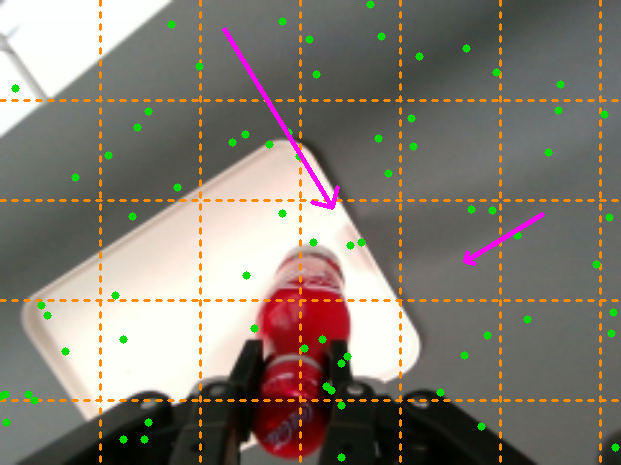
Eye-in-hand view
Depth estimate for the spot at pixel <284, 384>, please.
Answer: 121 millimetres
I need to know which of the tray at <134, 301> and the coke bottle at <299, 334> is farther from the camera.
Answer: The tray
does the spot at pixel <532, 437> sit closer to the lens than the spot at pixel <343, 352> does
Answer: No
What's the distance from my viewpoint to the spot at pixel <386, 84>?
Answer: 337 millimetres
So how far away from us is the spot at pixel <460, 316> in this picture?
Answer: 365 millimetres
